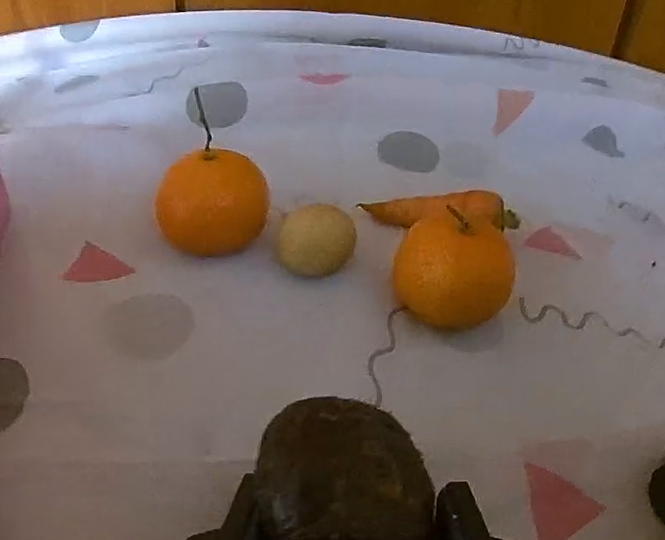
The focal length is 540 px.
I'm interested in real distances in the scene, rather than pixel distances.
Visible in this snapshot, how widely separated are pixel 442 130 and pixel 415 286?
145mm

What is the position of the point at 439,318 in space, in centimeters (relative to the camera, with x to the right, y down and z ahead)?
(3.3, 1.4, 16.0)

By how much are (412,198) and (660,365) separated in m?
0.116

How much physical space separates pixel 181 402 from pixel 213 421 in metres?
0.011

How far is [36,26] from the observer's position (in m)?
0.348

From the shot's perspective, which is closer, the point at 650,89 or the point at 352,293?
the point at 352,293

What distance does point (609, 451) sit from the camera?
0.135m

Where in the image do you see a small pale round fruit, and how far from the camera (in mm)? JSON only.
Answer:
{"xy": [317, 239], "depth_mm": 174}

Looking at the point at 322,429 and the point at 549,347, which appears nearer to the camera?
the point at 322,429

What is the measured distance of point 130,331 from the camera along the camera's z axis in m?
0.154

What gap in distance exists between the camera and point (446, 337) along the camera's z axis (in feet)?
0.544

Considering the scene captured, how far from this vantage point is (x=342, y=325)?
165 mm

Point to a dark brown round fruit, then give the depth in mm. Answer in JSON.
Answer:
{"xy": [347, 495], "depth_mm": 88}

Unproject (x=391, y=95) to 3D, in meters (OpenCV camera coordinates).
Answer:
(0.030, -0.092, 0.270)

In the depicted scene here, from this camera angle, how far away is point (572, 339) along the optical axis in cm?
17.1

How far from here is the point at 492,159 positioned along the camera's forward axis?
10.46 inches

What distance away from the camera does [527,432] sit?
0.139 meters

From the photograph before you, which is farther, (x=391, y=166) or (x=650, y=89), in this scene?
(x=650, y=89)

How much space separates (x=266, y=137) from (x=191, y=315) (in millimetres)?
124

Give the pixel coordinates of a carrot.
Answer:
(428, 206)
